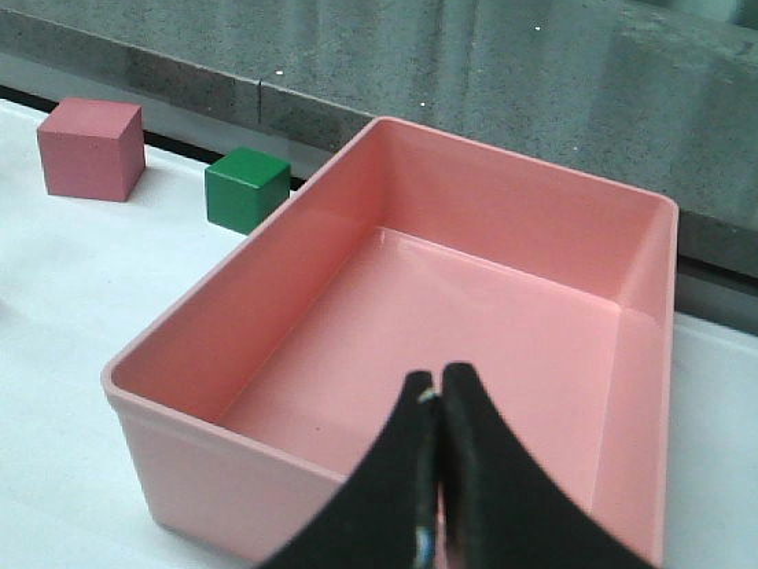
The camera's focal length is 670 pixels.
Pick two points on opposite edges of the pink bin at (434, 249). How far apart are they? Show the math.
Real size ≈ 26.2 cm
Edges: (145, 331), (669, 353)
Size in the image = √((669 − 145)² + (353 − 331)²) = 524 px
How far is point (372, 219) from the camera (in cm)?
56.1
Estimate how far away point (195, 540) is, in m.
0.335
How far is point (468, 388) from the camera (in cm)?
10.3
